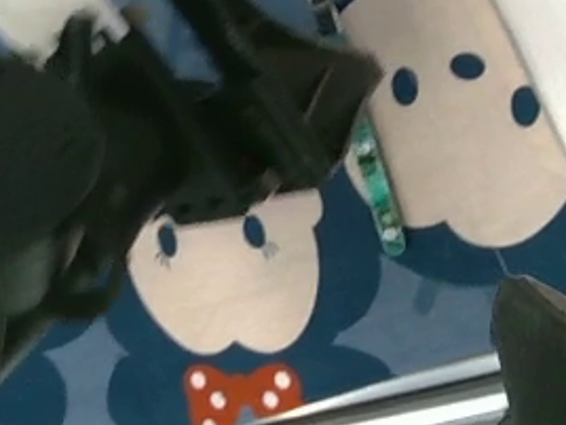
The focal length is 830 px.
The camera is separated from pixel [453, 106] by 39.9 centimeters.
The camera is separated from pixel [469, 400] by 43.6 centimeters.
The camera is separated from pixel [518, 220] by 40.1 centimeters.
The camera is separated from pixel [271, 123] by 30.0 centimeters.
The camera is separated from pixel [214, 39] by 29.3 centimeters.
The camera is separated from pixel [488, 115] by 39.3 centimeters.
